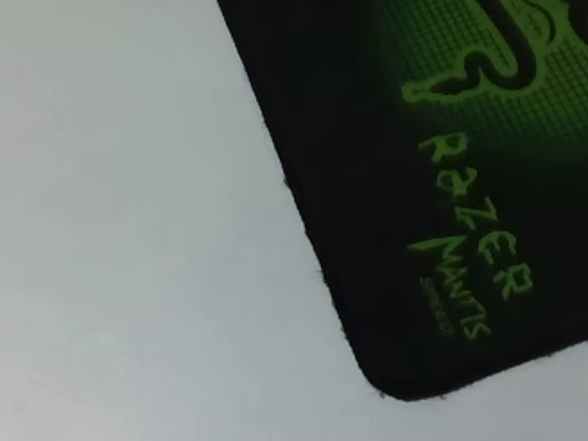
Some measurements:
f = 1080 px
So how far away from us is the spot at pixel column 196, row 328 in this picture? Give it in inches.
15.3 inches
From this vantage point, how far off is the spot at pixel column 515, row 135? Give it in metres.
0.411 metres
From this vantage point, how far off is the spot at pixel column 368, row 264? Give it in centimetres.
39.1 centimetres
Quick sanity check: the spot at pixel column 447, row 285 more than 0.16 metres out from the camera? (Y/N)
Y
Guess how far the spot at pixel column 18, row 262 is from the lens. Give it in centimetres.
40.8 centimetres
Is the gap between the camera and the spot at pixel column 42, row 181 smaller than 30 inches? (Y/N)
Y
